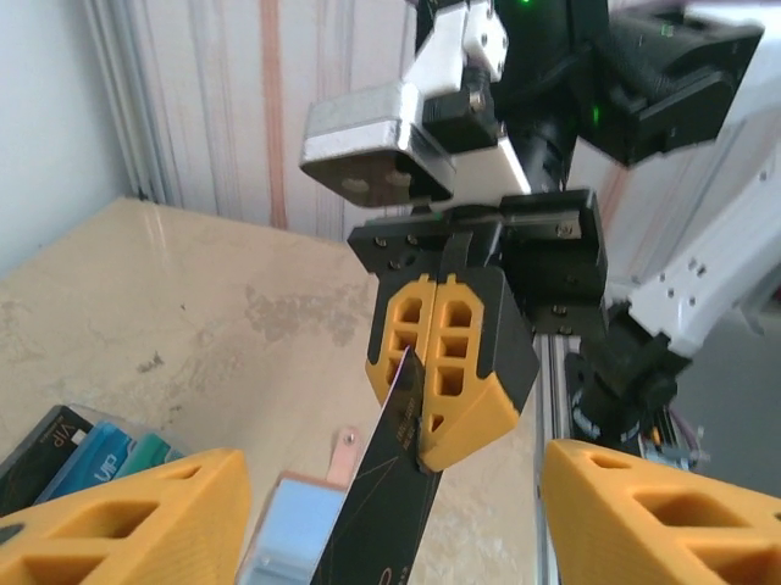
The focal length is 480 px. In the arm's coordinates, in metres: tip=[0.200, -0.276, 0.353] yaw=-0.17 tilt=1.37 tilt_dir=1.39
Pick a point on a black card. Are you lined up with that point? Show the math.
Black card: at (391, 500)
Going straight down, the gripper lands: below the picture
Offset right in the picture ≈ 0.005 m
Offset up in the picture ≈ 0.023 m
Picture right, in the arm's axes = (cos(yaw), sin(yaw)) = (cos(-0.17), sin(-0.17)) = (0.986, -0.169)
Picture up, in the arm's axes = (-sin(yaw), cos(yaw)) = (0.169, 0.986)
Move = offset right · picture right + offset up · picture up = 0.005 · (0.986, -0.169) + 0.023 · (0.169, 0.986) = (0.009, 0.022) m
Target = tip + move = (0.200, -0.276) + (0.009, 0.022) = (0.209, -0.254) m
Length of the move = √(0.009² + 0.022²) = 0.024 m
Lined up (within 0.02 m)? 0.024 ≥ 0.02, so no
